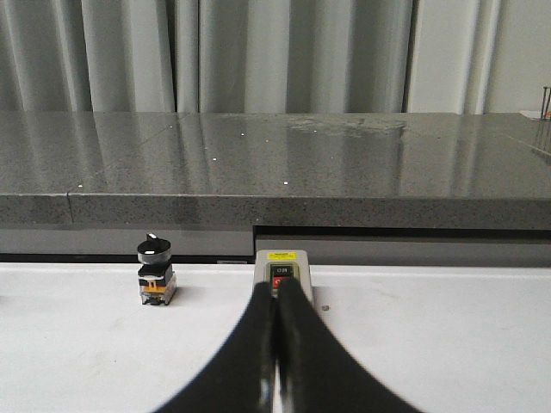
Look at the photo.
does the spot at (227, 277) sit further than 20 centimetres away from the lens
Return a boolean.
true

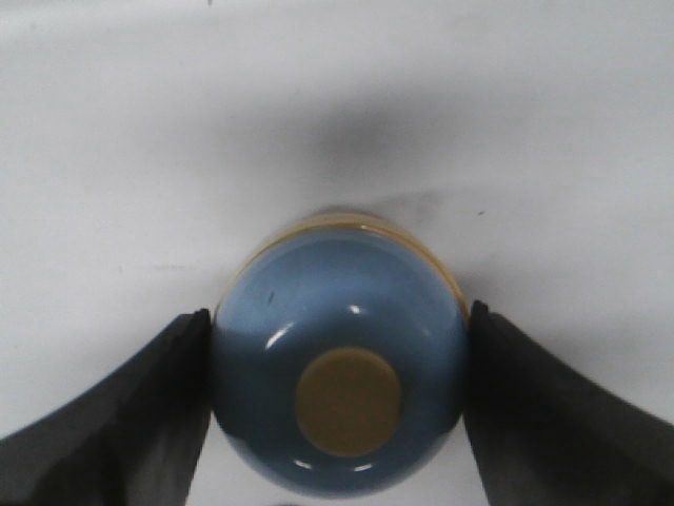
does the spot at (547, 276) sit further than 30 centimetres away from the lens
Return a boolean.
false

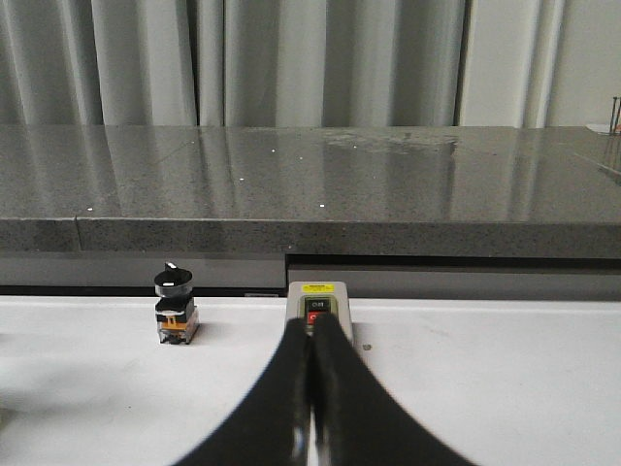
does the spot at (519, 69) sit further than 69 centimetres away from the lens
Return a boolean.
true

